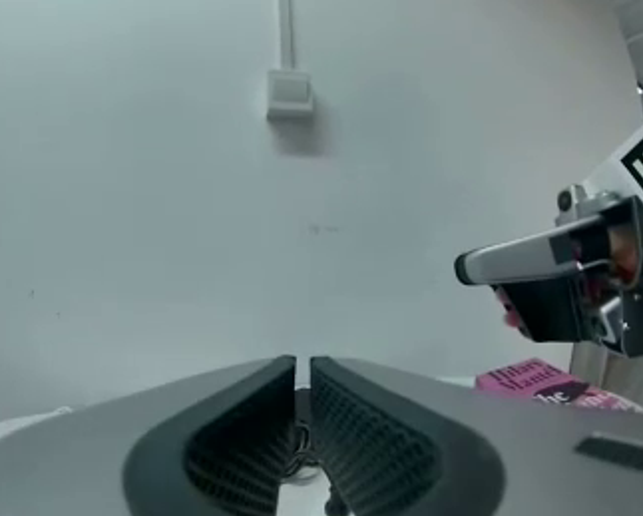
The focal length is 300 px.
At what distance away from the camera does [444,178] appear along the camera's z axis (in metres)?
0.660

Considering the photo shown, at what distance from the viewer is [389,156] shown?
61.0 cm

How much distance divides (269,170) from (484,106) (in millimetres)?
598

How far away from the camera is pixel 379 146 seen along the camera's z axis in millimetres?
600

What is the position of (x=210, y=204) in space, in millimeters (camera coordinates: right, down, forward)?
(-202, -95, 513)

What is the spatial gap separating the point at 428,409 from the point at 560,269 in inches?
6.21

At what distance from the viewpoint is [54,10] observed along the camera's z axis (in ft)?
1.153

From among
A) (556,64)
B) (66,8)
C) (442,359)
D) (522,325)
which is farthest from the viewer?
(556,64)

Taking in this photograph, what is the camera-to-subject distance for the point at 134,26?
1.367ft

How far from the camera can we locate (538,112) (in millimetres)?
758

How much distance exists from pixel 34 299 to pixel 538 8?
5.588 ft

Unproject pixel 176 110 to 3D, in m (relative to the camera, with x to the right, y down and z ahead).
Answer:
(-0.267, -0.267, 0.470)

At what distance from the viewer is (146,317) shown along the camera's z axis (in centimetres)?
50.1

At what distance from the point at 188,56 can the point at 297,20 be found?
9.67 inches

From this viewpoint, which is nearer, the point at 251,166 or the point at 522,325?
the point at 522,325

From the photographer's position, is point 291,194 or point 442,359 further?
point 442,359

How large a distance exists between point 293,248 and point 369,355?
290mm

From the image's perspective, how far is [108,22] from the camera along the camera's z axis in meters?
0.398

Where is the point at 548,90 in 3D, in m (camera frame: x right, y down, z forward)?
(0.763, -0.519, 0.773)

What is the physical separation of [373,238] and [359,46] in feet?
1.391

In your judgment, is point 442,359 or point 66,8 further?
point 442,359

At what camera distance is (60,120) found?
403mm

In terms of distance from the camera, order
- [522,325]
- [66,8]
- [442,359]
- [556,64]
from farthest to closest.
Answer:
[556,64], [442,359], [66,8], [522,325]
